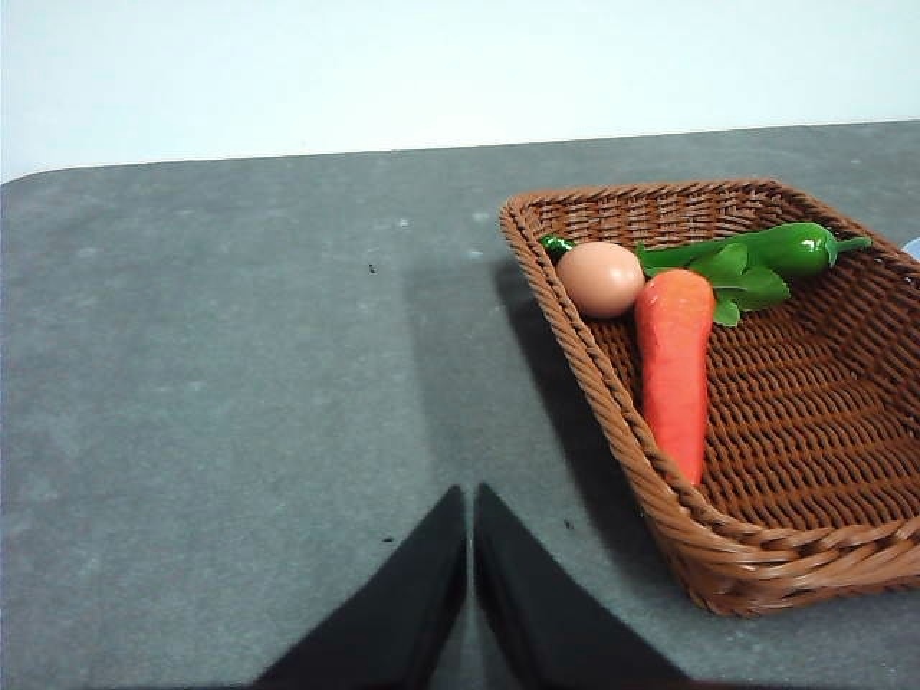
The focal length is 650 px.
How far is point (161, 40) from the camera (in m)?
0.609
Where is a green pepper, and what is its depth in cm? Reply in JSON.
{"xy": [784, 249], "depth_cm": 36.2}
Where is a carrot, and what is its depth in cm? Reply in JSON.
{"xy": [674, 367], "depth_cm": 29.3}
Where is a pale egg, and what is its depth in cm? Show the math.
Position in the image: (601, 278)
Opposite edges: (585, 243), (622, 313)
Size in pixels = sqrt((622 - 585)**2 + (313 - 243)**2) = 79 px
True size ~ 4.6 cm
Distance = focal length * true size / size in pixels = 650 * 4.6 / 79 = 37.8 cm
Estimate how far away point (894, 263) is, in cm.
33.4
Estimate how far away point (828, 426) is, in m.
0.303
